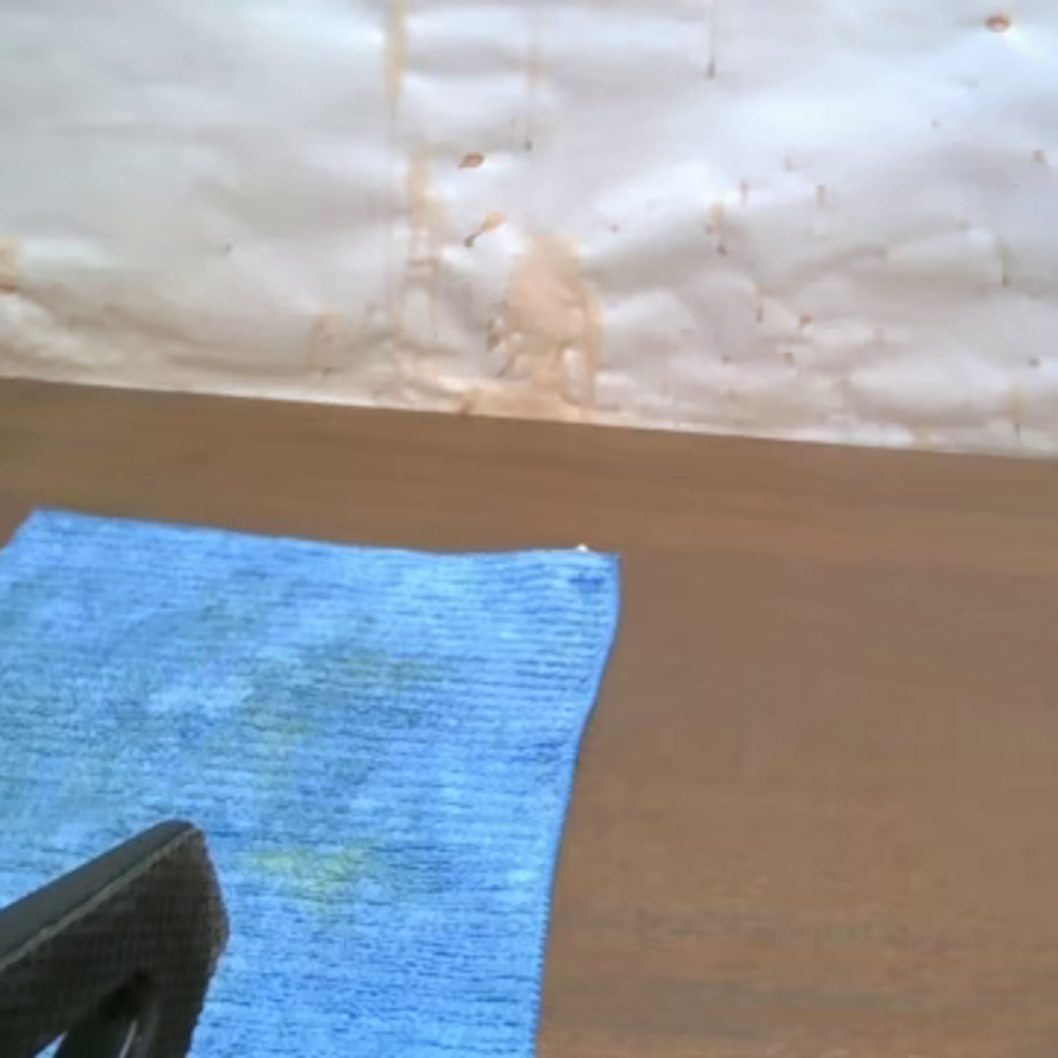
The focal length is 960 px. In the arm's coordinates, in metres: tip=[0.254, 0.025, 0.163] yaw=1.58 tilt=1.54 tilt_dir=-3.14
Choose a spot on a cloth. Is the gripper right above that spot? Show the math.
Cloth: at (310, 695)
Going straight down, the gripper lands: below the image
Offset right in the image ≈ -0.138 m
Offset up in the image ≈ 0.221 m
Image right, in the arm's axes = (cos(yaw), sin(yaw)) = (cos(1.58), sin(1.58)) = (-0.009, 1.000)
Image up, in the arm's axes = (-sin(yaw), cos(yaw)) = (-1.000, -0.009)
Move = offset right · image right + offset up · image up = -0.138 · (-0.009, 1.000) + 0.221 · (-1.000, -0.009) = (-0.220, -0.140) m
Target = tip + move = (0.254, 0.025) + (-0.220, -0.140) = (0.034, -0.115) m
Length of the move = √((-0.220)² + (-0.140)²) = 0.261 m
Lined up (within 0.02 m)? 0.261 ≥ 0.02, so no
